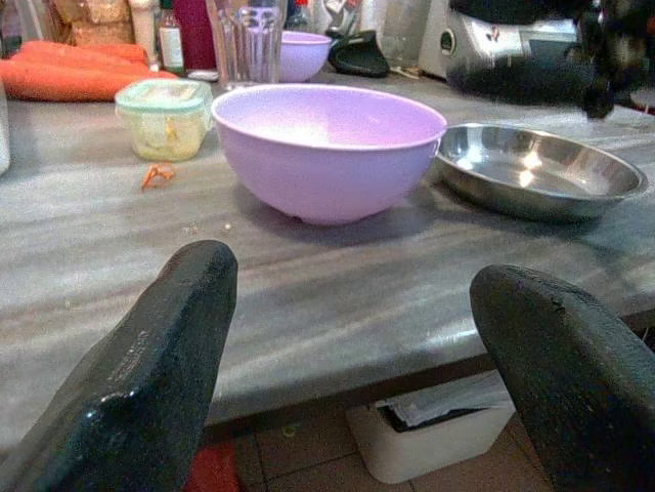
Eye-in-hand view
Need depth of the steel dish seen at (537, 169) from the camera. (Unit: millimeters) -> 342 mm or so.
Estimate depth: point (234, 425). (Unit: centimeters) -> Approximately 15.5 cm.
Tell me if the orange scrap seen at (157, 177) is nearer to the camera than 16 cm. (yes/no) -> no
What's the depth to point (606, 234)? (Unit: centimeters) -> Roughly 27.5 cm.
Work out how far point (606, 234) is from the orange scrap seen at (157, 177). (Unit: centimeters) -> Straight line: 31.6 cm.
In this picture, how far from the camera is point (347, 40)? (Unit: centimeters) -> It's 69.2 cm away.
